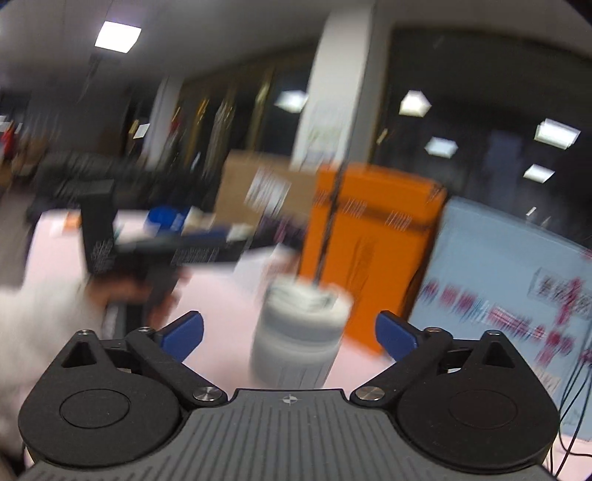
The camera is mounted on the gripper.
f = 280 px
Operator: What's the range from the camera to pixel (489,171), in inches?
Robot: 71.4 in
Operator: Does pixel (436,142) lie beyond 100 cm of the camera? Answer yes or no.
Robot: yes
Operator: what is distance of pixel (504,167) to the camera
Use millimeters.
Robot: 1726 mm
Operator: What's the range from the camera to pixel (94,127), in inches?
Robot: 148.9 in
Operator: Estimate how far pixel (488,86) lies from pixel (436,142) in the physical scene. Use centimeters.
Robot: 77.5 cm
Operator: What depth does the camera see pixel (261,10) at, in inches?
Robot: 85.4 in
